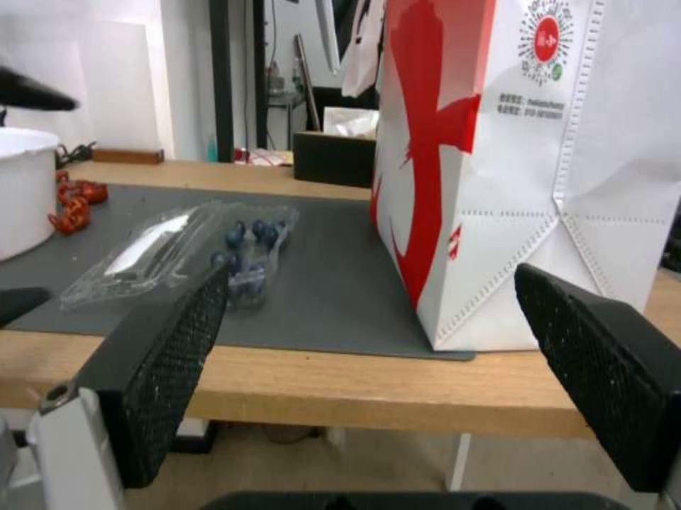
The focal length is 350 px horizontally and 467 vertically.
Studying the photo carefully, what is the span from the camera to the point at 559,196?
0.902 ft

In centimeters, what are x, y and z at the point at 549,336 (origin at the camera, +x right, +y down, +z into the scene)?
(6.3, 1.8, 10.4)

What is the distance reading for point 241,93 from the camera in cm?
120.4

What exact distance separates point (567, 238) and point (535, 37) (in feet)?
0.423

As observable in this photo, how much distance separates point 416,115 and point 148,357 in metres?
0.281

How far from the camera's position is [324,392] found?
0.855ft

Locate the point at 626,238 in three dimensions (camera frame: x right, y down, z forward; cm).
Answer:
(24.2, -1.3, 29.1)

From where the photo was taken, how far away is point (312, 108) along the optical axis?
2701 mm

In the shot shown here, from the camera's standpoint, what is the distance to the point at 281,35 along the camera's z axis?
2742 mm

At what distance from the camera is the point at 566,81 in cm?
24.7

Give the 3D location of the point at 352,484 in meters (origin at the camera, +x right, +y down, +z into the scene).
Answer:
(0.030, 0.541, 1.087)

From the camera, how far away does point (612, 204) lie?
28.1 centimetres

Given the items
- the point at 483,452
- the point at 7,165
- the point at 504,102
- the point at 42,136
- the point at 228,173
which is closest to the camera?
the point at 504,102

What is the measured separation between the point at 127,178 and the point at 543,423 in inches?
30.94

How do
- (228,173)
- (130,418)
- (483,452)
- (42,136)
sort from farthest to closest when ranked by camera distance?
1. (483,452)
2. (228,173)
3. (42,136)
4. (130,418)

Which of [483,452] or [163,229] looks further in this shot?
[483,452]

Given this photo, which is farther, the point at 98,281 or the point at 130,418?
the point at 98,281

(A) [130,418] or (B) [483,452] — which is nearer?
(A) [130,418]

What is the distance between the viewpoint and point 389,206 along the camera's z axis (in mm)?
396

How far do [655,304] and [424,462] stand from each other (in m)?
0.902

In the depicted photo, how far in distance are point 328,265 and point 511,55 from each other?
0.263m

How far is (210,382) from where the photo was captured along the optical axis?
0.260 metres

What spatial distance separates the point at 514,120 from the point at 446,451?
1149mm
